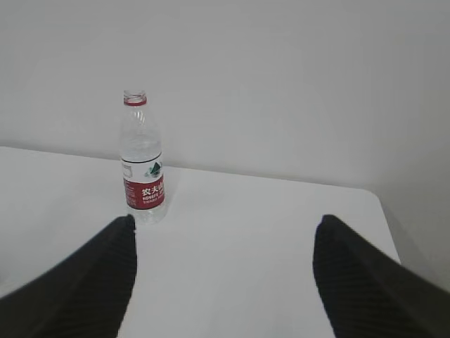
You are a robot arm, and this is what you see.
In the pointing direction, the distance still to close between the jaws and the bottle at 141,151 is 36.8 centimetres.
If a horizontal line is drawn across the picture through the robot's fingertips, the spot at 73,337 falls below it.
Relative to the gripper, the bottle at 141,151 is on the left.
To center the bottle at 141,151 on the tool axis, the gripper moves 11.3 centimetres left and 13.1 centimetres down.
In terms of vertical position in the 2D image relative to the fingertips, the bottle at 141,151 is further up.
